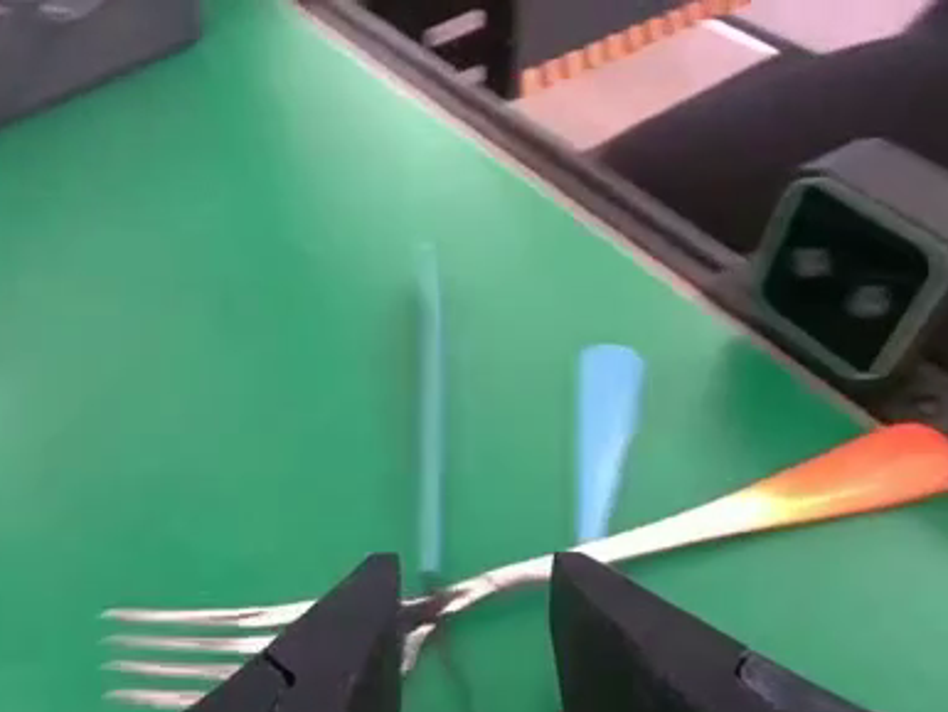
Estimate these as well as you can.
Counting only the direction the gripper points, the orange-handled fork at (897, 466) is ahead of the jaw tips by 0.086 m.
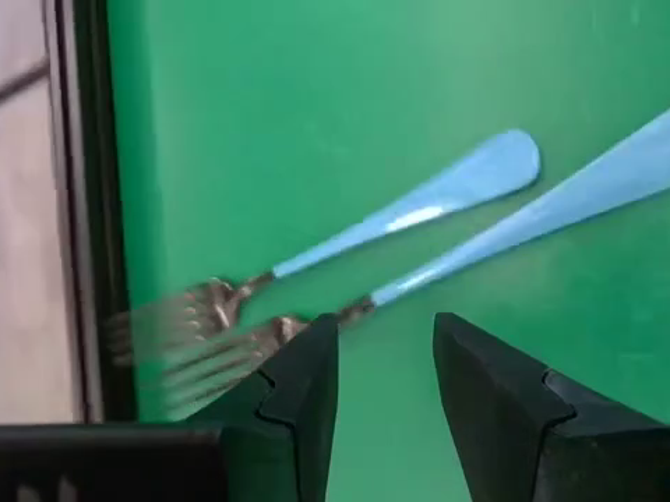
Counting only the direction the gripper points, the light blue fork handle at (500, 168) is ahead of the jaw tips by 0.034 m.
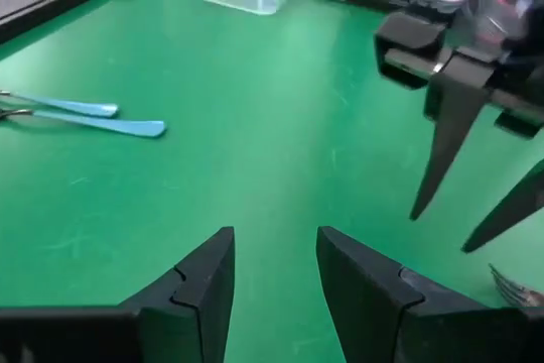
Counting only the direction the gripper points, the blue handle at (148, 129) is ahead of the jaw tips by 0.188 m.
